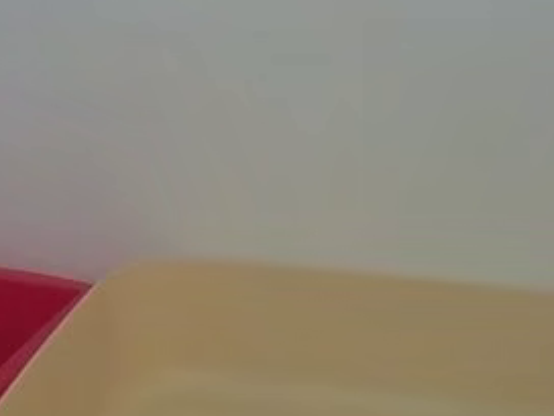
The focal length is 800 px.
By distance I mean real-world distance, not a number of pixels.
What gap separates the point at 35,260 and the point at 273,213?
5.88 inches

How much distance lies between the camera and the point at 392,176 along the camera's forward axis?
1.444 ft

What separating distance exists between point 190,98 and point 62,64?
74 mm

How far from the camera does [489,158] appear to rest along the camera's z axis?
43.1 centimetres

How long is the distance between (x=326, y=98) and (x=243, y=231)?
0.283 feet

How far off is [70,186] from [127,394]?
12.6cm

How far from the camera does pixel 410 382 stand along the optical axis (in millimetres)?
457

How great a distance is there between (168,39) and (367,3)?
10.1 centimetres

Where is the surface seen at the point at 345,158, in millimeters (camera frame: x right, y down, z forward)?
(34, -25, 440)

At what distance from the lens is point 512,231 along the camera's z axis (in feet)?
1.453

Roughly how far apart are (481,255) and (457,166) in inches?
2.04

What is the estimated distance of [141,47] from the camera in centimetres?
43.2

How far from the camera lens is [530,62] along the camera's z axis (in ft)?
1.357

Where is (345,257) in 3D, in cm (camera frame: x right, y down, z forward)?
(3.7, 2.8, 45.7)

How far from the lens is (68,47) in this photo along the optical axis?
436mm

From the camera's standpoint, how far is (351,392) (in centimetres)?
45.8

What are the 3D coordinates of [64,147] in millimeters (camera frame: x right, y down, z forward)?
(-122, -35, 454)

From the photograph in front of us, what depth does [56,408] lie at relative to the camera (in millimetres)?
353
